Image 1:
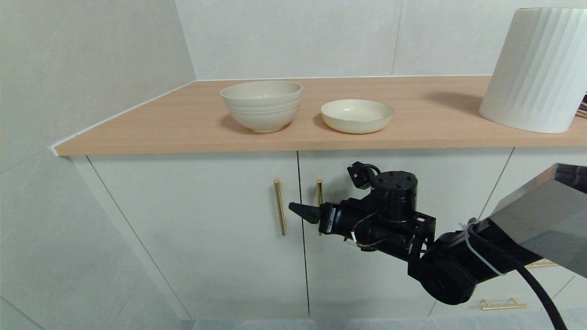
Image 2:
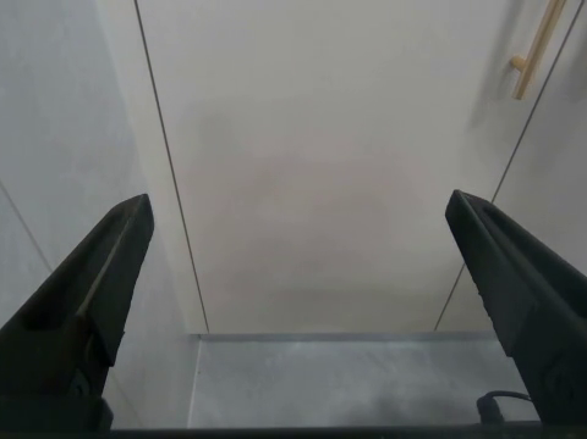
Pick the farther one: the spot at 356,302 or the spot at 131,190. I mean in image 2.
spot at 356,302
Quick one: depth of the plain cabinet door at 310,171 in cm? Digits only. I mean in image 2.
46.0
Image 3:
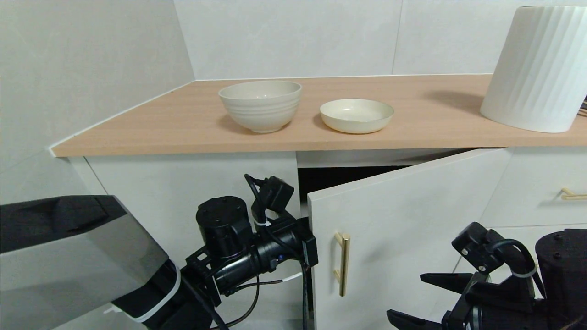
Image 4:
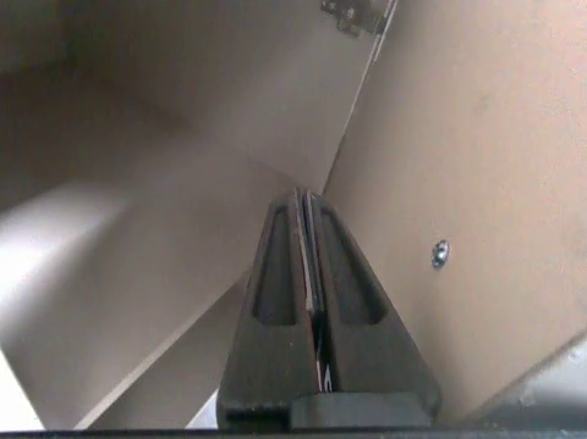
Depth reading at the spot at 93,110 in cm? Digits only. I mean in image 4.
56.0
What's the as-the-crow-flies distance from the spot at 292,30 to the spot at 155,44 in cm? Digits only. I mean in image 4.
21.8
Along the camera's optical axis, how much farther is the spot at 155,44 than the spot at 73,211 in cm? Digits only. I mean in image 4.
13.9
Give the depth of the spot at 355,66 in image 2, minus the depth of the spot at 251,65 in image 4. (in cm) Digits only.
-12.2
